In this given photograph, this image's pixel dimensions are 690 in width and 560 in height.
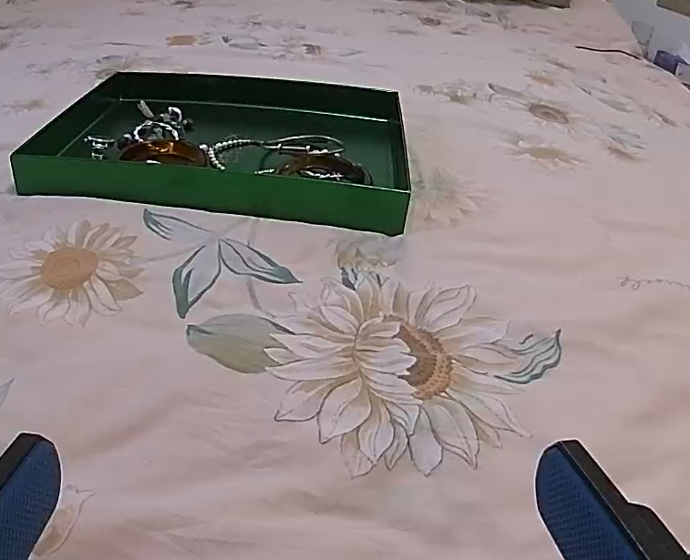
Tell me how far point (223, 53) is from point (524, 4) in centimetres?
98.3

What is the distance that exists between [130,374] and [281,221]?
163 millimetres

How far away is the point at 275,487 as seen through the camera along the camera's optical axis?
216mm

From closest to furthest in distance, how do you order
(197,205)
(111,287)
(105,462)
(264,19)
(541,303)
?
(105,462)
(111,287)
(541,303)
(197,205)
(264,19)

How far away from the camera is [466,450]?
0.791 feet

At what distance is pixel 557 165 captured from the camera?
51.5 centimetres

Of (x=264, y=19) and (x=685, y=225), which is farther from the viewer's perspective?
(x=264, y=19)

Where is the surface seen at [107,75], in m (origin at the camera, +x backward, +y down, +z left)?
(-0.655, -0.270, 0.307)

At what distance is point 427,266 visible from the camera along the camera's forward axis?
357 millimetres

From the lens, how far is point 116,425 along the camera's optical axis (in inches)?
9.01

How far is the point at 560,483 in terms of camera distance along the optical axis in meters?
0.104

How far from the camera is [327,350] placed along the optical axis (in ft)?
0.932

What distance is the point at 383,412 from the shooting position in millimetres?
254

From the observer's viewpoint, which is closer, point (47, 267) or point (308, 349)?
point (308, 349)

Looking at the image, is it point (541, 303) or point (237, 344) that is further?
point (541, 303)

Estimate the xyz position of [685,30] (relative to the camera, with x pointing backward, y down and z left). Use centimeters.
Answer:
(-173.9, -95.3, -134.5)

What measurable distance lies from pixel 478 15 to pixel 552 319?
47.25 inches

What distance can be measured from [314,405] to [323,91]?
15.24 inches

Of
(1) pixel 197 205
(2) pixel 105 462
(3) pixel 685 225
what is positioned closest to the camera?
(2) pixel 105 462

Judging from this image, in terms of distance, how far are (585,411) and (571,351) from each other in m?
0.044

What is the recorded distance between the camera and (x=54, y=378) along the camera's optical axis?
0.244m

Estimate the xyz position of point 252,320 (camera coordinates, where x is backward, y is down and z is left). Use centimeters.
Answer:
(-29.8, 2.1, 4.9)

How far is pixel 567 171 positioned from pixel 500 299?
23.8 centimetres
